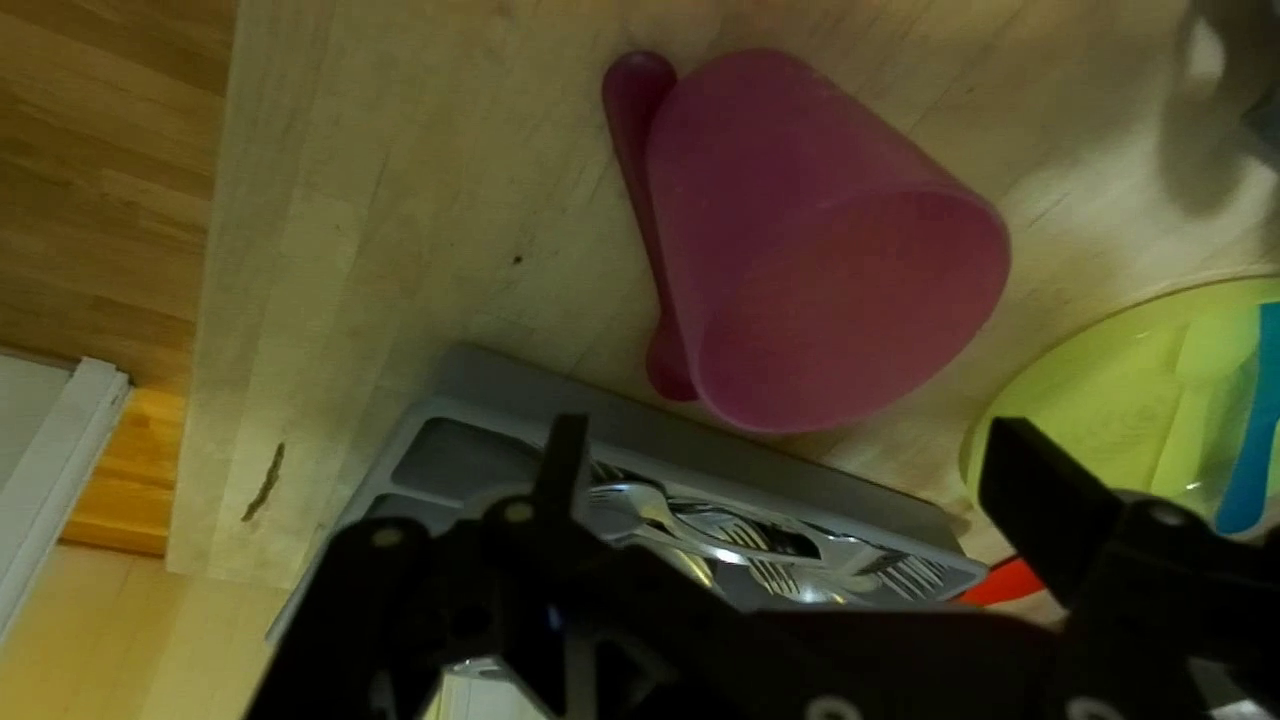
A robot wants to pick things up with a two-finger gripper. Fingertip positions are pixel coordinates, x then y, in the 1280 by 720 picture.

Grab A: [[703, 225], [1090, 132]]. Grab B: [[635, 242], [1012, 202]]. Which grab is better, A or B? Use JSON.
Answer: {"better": "B", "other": "finger_hits_object"}

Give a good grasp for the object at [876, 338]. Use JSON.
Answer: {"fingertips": [[662, 317], [1015, 223]]}

